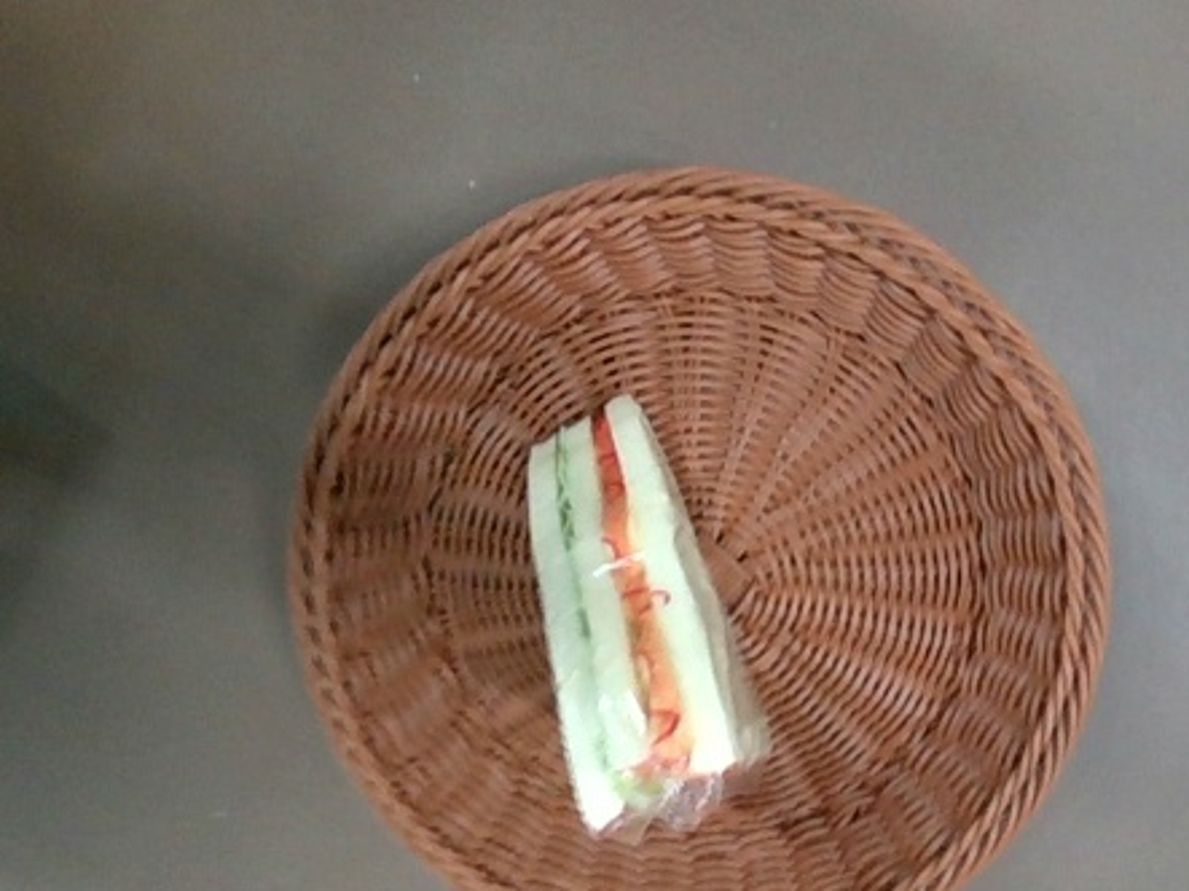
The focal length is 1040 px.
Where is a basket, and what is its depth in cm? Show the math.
Location: (948, 454)
Edge pixels: (415, 283), (990, 858)
Apparent span = sqrt((990 - 415)**2 + (858 - 283)**2) = 813 px
Actual span ~ 28.9 cm
Distance from the camera = focal length * actual span / apparent span = 1040 * 28.9 / 813 = 37.0 cm
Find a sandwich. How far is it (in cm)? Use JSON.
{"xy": [637, 615], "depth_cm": 33.0}
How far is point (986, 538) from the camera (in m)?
0.404
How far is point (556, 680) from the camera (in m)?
0.335
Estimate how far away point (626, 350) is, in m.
0.391
